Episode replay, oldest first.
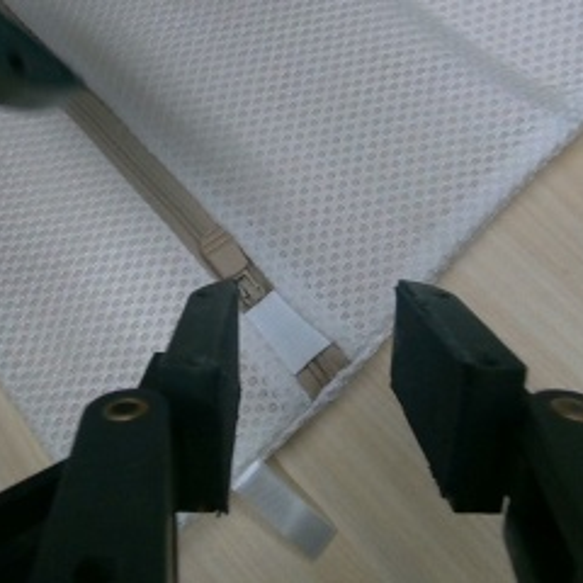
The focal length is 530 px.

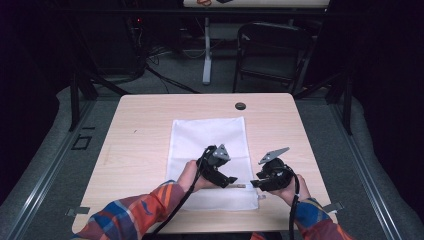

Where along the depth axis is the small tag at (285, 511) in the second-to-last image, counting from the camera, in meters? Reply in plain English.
It's 0.151 m away.
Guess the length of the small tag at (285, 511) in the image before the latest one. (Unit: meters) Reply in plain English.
I'd say 0.030 m.
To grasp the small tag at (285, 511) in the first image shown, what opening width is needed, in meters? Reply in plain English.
That'd be about 0.012 m.
